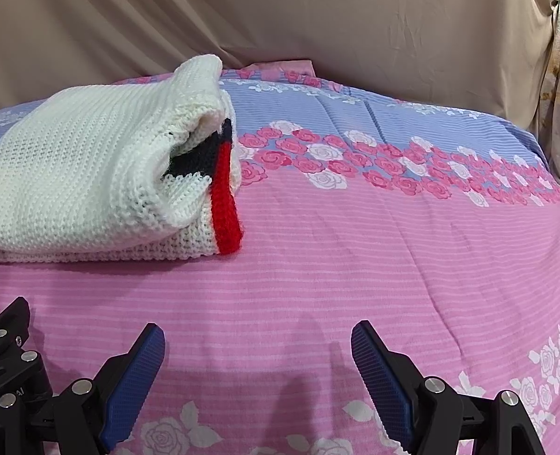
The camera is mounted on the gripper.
Prompt: what depth is pixel (63,194) at
In meters, please. Round it.
Response: 0.13 meters

Prompt: Does the gap between the lens and pixel (430,224) exceed 0.1 meters?
Response: Yes

Prompt: How far are pixel (439,80) and pixel (221,233) from each other in meters? Round it.
Response: 0.54 meters

Prompt: How far into the scene is pixel (207,335), counting from the camera in meters? Round it.
Response: 0.13 meters

Prompt: Of pixel (328,373) and pixel (439,80), which has the smaller depth?
Response: Pixel (328,373)

Prompt: Say the depth of pixel (221,233). In meters, please. Round it.
Response: 0.16 meters

Prompt: I need to know: is pixel (214,451) over 0.068 meters from the camera?
Response: Yes

